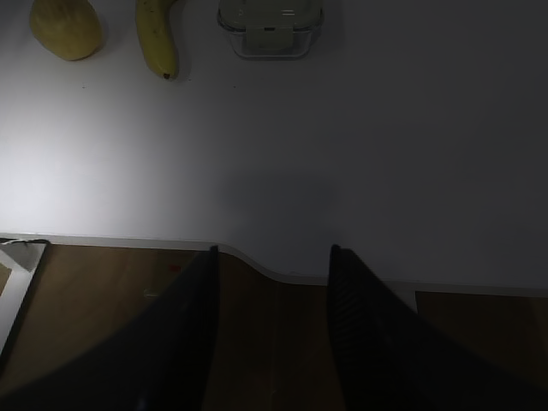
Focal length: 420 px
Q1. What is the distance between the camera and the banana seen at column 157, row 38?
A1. 17.0 inches

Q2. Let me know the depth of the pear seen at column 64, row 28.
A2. 16.8 inches

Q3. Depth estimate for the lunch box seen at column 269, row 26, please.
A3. 15.9 inches

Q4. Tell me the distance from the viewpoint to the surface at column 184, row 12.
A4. 20.2 inches

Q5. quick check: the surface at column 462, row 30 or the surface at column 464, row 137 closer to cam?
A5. the surface at column 464, row 137

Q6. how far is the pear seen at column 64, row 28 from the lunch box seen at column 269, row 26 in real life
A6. 8.2 inches

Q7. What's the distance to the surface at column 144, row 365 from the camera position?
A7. 2.6 inches

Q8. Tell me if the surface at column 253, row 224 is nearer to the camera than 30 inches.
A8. yes

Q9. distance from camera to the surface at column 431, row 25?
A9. 19.2 inches

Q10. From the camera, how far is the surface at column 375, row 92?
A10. 16.8 inches

